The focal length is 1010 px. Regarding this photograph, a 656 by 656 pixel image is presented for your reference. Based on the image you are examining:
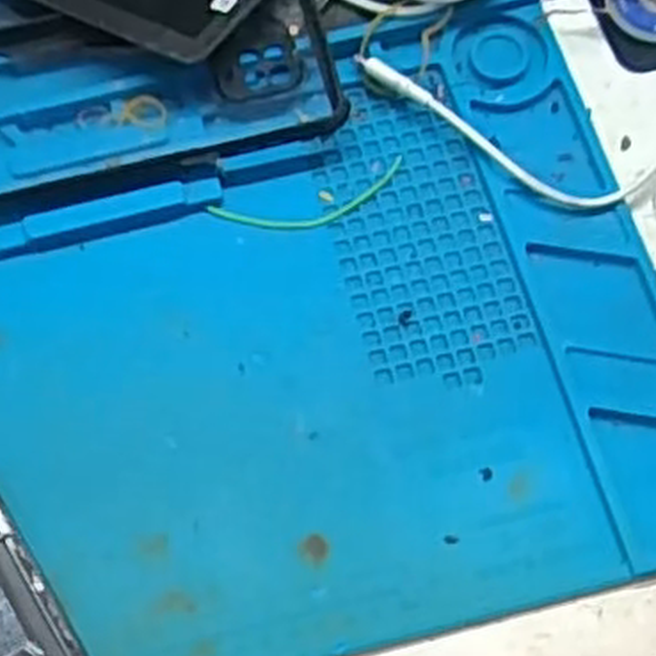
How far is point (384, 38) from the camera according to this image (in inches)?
17.74

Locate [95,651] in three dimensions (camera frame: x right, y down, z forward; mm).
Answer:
(-82, 113, 335)

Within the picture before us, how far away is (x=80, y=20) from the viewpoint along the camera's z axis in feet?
1.409

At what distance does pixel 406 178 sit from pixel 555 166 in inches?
2.41

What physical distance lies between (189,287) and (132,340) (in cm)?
3.1

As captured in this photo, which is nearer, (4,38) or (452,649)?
(452,649)

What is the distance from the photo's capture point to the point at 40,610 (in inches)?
13.19

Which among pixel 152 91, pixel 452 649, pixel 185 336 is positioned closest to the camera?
pixel 452 649

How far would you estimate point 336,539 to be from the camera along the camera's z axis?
36.2 centimetres

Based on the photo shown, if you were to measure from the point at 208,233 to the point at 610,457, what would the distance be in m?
0.178

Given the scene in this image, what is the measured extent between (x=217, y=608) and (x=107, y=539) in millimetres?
48

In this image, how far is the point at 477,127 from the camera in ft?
1.452

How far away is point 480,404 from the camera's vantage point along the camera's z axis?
0.390 meters

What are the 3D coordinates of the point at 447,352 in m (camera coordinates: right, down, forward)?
(0.045, 0.011, 0.399)

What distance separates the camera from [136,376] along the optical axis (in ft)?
1.277

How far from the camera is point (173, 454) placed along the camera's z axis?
0.376 meters

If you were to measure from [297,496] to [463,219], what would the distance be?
0.135 metres

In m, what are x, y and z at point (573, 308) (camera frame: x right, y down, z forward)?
(0.094, -0.006, 0.406)

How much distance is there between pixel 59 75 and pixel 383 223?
14.9 centimetres

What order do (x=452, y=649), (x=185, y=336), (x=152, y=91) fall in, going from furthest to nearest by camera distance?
1. (x=152, y=91)
2. (x=185, y=336)
3. (x=452, y=649)

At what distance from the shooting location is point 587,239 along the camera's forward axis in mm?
421

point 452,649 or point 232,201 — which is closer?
point 452,649

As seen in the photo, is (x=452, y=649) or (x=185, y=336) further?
(x=185, y=336)
